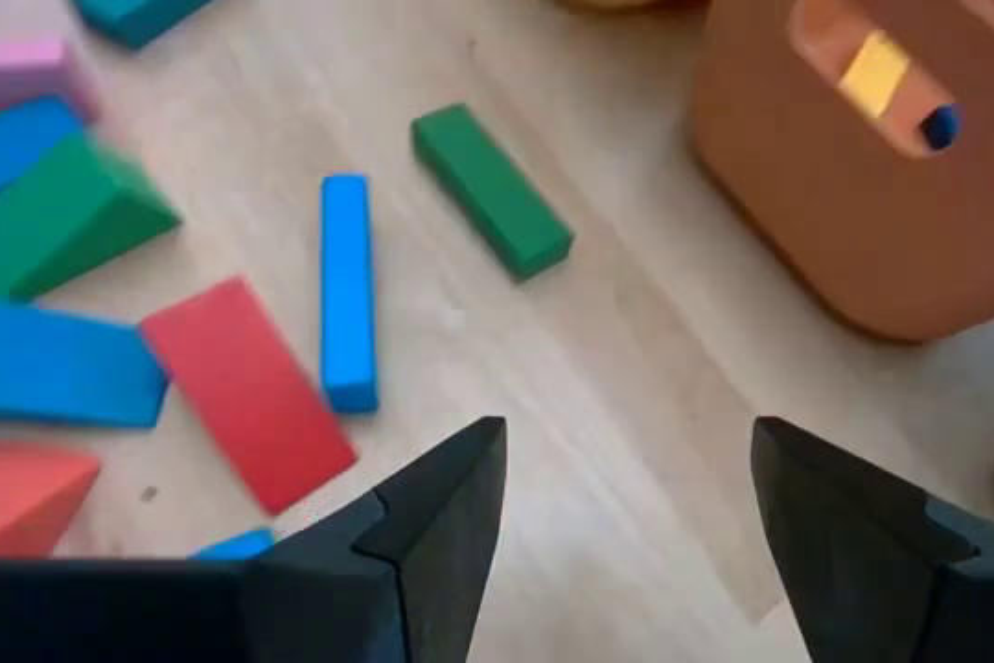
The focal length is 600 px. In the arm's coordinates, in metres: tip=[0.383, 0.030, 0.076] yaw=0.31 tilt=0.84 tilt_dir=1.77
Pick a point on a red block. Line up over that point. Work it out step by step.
Red block: at (247, 391)
Spot straight below the gripper: (574, 517)
Offset right in the picture: about -0.096 m
Offset up in the picture: about 0.029 m
Picture right, in the arm's axes = (cos(yaw), sin(yaw)) = (cos(0.31), sin(0.31)) = (0.952, 0.305)
Picture up, in the arm's axes = (-sin(yaw), cos(yaw)) = (-0.305, 0.952)
Move = offset right * picture right + offset up * picture up = -0.096 * (0.952, 0.305) + 0.029 * (-0.305, 0.952) = (-0.100, -0.002) m
Goal = tip + move = (0.383, 0.030) + (-0.100, -0.002) = (0.283, 0.028) m
Length of the move = sqrt((-0.100)^2 + (-0.002)^2) = 0.100 m
Already lined up (within 0.02 m)? 0.100 >= 0.02, so no
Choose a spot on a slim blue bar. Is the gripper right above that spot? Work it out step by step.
Slim blue bar: at (345, 284)
Spot straight below the gripper: (574, 517)
Offset right in the picture: about -0.074 m
Offset up in the picture: about 0.061 m
Picture right, in the arm's axes = (cos(yaw), sin(yaw)) = (cos(0.31), sin(0.31)) = (0.952, 0.305)
Picture up, in the arm's axes = (-sin(yaw), cos(yaw)) = (-0.305, 0.952)
Move = offset right * picture right + offset up * picture up = -0.074 * (0.952, 0.305) + 0.061 * (-0.305, 0.952) = (-0.089, 0.036) m
Goal = tip + move = (0.383, 0.030) + (-0.089, 0.036) = (0.294, 0.066) m
Length of the move = sqrt((-0.089)^2 + 0.036^2) = 0.096 m
Lined up (within 0.02 m)? 0.096 >= 0.02, so no
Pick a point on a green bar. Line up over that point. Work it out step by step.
Green bar: at (492, 190)
Spot straight below the gripper: (574, 517)
Offset right in the picture: about -0.032 m
Offset up in the picture: about 0.112 m
Picture right, in the arm's axes = (cos(yaw), sin(yaw)) = (cos(0.31), sin(0.31)) = (0.952, 0.305)
Picture up, in the arm's axes = (-sin(yaw), cos(yaw)) = (-0.305, 0.952)
Move = offset right * picture right + offset up * picture up = -0.032 * (0.952, 0.305) + 0.112 * (-0.305, 0.952) = (-0.065, 0.097) m
Goal = tip + move = (0.383, 0.030) + (-0.065, 0.097) = (0.318, 0.127) m
Length of the move = sqrt((-0.065)^2 + 0.097^2) = 0.117 m
Already lined up (within 0.02 m)? 0.117 >= 0.02, so no
